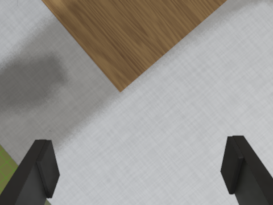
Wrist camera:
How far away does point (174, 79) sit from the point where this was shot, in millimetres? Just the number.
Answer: 287
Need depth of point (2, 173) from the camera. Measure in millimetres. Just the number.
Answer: 1170
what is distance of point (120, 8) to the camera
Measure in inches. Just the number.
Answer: 11.4
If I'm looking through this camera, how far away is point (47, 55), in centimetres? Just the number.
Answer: 29.5
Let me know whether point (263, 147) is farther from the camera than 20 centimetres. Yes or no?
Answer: yes
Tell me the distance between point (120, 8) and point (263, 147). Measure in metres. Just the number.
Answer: 0.231
